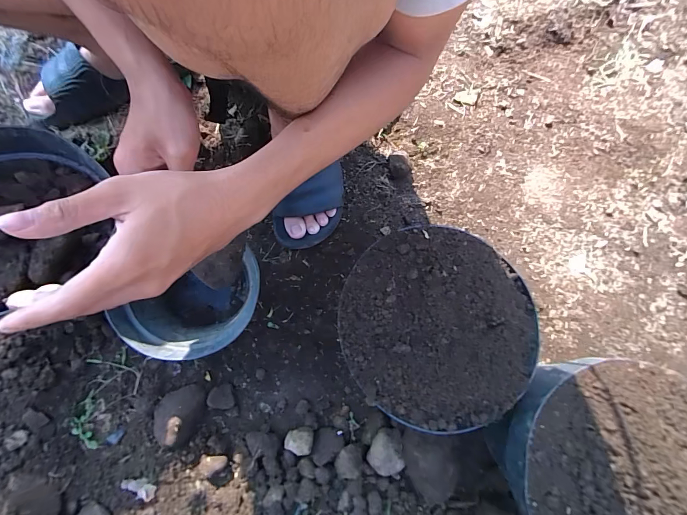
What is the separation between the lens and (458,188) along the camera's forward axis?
57.1 cm

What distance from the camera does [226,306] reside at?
52.7cm

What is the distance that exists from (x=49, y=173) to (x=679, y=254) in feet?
3.121

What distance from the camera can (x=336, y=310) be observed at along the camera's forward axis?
0.525m

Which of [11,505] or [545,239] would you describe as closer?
[11,505]

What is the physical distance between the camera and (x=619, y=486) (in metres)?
0.317

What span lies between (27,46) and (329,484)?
891 mm

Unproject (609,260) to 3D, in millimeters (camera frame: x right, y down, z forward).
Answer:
(437, 4, 555)

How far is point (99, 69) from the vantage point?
1.747 feet

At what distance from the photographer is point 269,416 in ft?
1.630

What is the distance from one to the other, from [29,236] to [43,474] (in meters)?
0.405

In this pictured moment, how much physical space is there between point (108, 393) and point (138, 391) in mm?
37

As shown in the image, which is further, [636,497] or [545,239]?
[545,239]

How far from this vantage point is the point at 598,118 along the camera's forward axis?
60.8cm

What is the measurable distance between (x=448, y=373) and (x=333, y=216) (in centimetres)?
30.0

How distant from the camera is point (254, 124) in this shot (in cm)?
57.8

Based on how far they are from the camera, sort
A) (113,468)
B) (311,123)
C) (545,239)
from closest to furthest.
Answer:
(311,123), (113,468), (545,239)

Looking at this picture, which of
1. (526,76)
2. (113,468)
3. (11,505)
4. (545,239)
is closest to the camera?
(11,505)

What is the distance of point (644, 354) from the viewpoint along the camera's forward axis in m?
0.525

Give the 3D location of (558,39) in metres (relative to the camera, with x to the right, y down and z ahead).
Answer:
(0.410, -0.415, 0.644)

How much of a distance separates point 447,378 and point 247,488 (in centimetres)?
33.3

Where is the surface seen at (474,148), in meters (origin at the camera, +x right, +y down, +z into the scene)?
(0.228, -0.189, 0.589)
